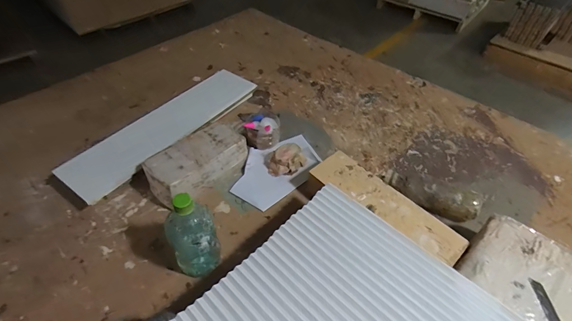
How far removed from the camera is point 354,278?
52.5 cm

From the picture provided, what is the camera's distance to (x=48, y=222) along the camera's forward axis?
68.8 centimetres

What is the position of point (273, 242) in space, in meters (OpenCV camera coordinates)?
(-0.022, 0.147, 0.563)

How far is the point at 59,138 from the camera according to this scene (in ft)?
3.466

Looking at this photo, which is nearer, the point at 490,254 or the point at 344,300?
the point at 344,300

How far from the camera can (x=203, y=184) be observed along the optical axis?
2.379 ft

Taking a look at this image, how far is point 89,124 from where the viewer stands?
3.364ft

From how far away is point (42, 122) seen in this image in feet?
3.422

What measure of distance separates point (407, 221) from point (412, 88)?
1.805 ft

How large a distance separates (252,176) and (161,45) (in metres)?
0.702

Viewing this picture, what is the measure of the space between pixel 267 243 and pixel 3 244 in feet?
1.853

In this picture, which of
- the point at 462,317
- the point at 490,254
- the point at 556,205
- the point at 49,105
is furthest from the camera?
the point at 49,105

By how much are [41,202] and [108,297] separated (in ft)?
1.089

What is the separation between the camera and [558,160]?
810 millimetres

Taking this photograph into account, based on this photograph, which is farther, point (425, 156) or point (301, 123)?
point (301, 123)

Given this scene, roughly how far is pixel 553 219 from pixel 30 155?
1.549 metres

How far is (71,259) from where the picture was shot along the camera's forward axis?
635 mm

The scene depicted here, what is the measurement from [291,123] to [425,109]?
0.414 m

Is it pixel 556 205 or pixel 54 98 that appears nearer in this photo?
pixel 556 205

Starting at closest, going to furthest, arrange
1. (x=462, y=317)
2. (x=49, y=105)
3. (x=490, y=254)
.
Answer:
(x=462, y=317) → (x=490, y=254) → (x=49, y=105)

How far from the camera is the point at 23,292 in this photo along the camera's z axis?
58.7 centimetres

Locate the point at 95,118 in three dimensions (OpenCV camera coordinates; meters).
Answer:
(-0.611, -0.136, 1.011)

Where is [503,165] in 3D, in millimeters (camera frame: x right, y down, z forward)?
(564, 12, 814)
